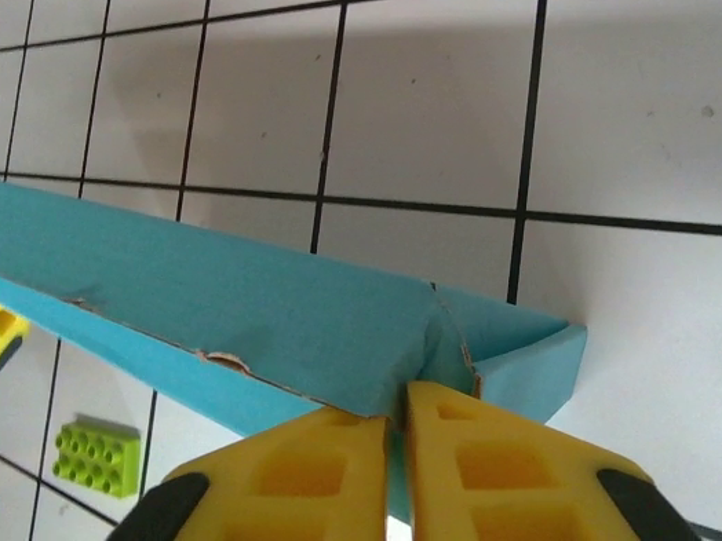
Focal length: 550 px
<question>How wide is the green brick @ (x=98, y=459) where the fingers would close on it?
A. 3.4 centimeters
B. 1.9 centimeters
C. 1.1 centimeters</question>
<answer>A.</answer>
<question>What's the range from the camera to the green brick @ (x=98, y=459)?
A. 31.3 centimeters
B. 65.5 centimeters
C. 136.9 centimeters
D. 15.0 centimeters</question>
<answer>A.</answer>
